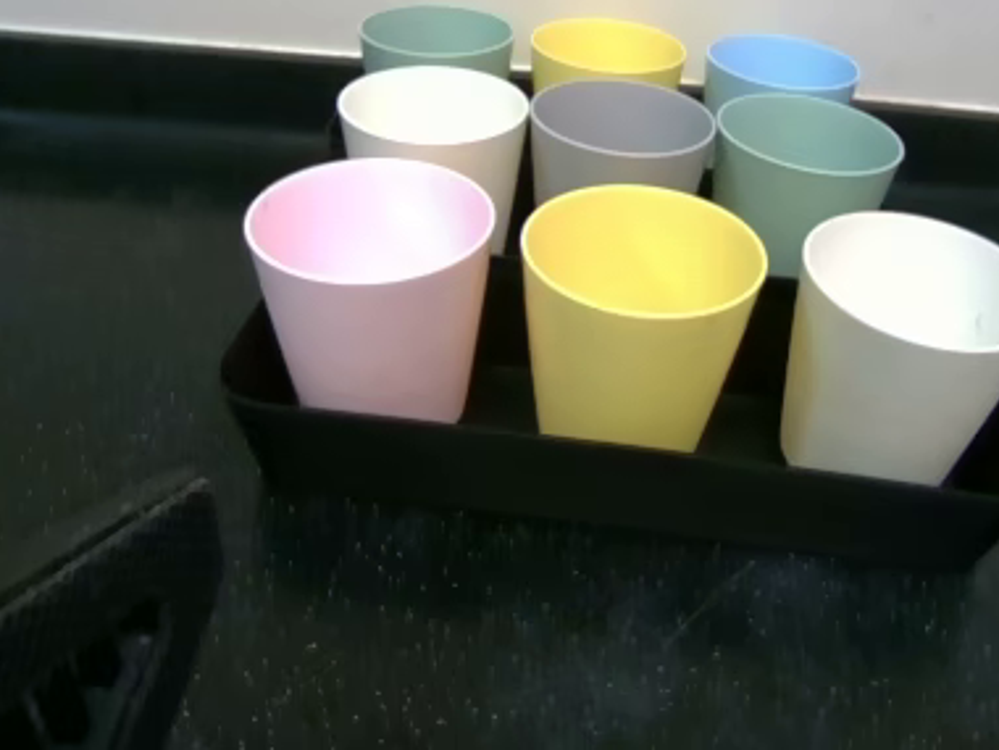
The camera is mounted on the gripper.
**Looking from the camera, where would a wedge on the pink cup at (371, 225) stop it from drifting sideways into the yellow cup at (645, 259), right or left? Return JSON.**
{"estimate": "right"}

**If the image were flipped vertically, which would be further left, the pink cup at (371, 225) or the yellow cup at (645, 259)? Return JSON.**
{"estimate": "the pink cup"}

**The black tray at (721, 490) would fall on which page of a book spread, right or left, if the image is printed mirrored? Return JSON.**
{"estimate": "left"}

